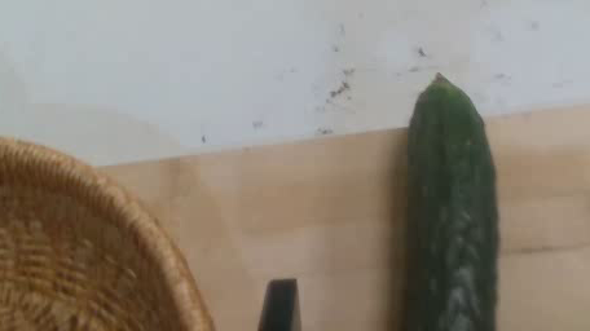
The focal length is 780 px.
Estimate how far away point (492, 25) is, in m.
0.421
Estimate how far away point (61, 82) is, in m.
0.446
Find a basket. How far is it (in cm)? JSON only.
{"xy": [53, 291], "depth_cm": 34.6}
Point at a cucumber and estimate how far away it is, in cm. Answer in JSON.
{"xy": [449, 307], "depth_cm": 29.6}
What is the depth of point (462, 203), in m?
0.315
